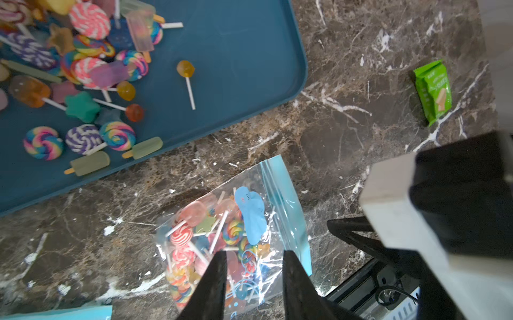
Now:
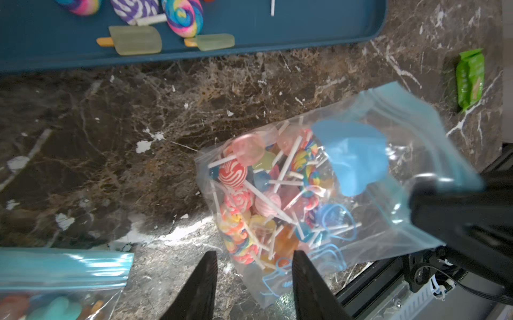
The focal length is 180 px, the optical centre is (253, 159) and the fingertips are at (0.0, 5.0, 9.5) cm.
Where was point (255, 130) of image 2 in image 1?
[196, 198]
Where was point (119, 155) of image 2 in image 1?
[93, 240]
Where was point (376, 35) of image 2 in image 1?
[302, 88]
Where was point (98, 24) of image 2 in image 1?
[63, 161]
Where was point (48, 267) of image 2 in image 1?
out of view
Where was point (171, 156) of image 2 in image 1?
[130, 233]
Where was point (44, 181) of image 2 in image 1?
[48, 266]
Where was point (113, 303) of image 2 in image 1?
out of view
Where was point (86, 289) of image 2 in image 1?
out of view
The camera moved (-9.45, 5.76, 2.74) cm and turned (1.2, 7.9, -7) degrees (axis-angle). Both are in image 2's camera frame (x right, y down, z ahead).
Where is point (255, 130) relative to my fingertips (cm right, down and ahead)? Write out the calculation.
Same point in image 1: (196, 198)
Lens distortion: small
Without the rotation = (196, 198) rotated by (-1.2, -7.9, 7) degrees = (162, 195)
Disparity in x = 162 − 255 = -93 px
Pixels from centre = 162 − 253 = -91 px
Depth = (focal length × move right − pixels from centre × move ahead) / disparity = (180 × (-9.45) − (-91) × 2.74) / (-93) = (-1701 − (-249.34)) / (-93) = -1451.66 / (-93) = 15.6 cm
Right of the camera = (x − centre x) × depth / focal length = (255 − 253) × 15.6 / 180 = 0.2 cm
Down from the camera = (y − centre y) × depth / focal length = (130 − 159) × 15.6 / 180 = -2.5 cm
From the fingertips = (right, down, depth) − fingertips = (0.2, -2.5, 15.6) − (0.0, 5.0, 9.5) = (0.2, -7.5, 6.1) cm
Between the fingers? no
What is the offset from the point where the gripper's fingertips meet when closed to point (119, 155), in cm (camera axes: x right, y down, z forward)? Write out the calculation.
Same point in image 1: (93, 240)
Lens distortion: small
Without the rotation = (93, 240) rotated by (-1.2, -7.9, 7) degrees = (29, 233)
Disparity in x = 29 − 119 = -90 px
Pixels from centre = 29 − 253 = -224 px
Depth = (focal length × move right − pixels from centre × move ahead) / disparity = (180 × (-9.45) − (-224) × 2.74) / (-90) = (-1701 − (-613.76)) / (-90) = -1087.24 / (-90) = 12.1 cm
Right of the camera = (x − centre x) × depth / focal length = (119 − 253) × 12.1 / 180 = -9.0 cm
Down from the camera = (y − centre y) × depth / focal length = (155 − 159) × 12.1 / 180 = -0.3 cm
From the fingertips = (right, down, depth) − fingertips = (-9.0, -0.3, 12.1) − (0.0, 5.0, 9.5) = (-9.0, -5.3, 2.6) cm
Between the fingers? no
